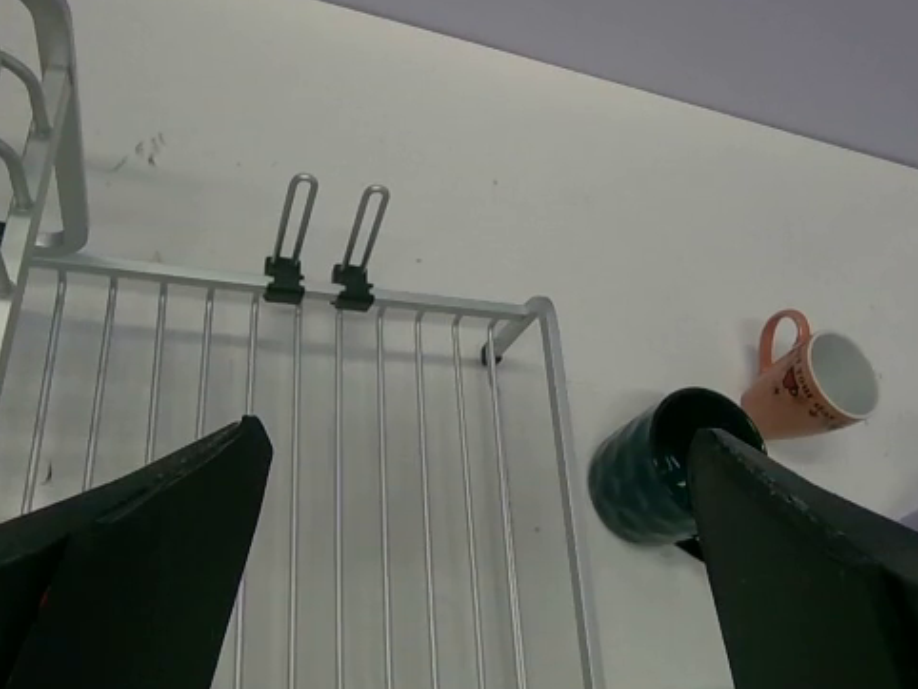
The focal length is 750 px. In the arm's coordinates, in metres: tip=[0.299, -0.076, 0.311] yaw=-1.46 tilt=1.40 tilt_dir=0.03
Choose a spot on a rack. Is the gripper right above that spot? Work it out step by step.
Rack: at (408, 657)
Where the gripper would land: (259, 633)
Offset right in the image: about 0.082 m
Offset up in the image: about -0.007 m
Image right, in the arm's axes = (cos(yaw), sin(yaw)) = (cos(-1.46), sin(-1.46)) = (0.111, -0.994)
Image up, in the arm's axes = (-sin(yaw), cos(yaw)) = (0.994, 0.111)
Move = offset right * image right + offset up * image up = 0.082 * (0.111, -0.994) + (-0.007) * (0.994, 0.111) = (0.002, -0.082) m
New position = tip + move = (0.299, -0.076) + (0.002, -0.082) = (0.301, -0.158) m
Distance to move = sqrt(0.002^2 + (-0.082)^2) = 0.082 m
Lined up (within 0.02 m)? 0.082 >= 0.02, so no
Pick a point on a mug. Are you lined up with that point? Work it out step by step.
Mug: at (798, 404)
Where the gripper would land: (259, 633)
Offset right in the image: about 0.338 m
Offset up in the image: about 0.170 m
Image right, in the arm's axes = (cos(yaw), sin(yaw)) = (cos(-1.46), sin(-1.46)) = (0.111, -0.994)
Image up, in the arm's axes = (-sin(yaw), cos(yaw)) = (0.994, 0.111)
Move = offset right * image right + offset up * image up = 0.338 * (0.111, -0.994) + 0.170 * (0.994, 0.111) = (0.206, -0.317) m
New position = tip + move = (0.299, -0.076) + (0.206, -0.317) = (0.505, -0.393) m
Distance to move = sqrt(0.206^2 + (-0.317)^2) = 0.378 m
Lined up (within 0.02 m)? 0.378 >= 0.02, so no
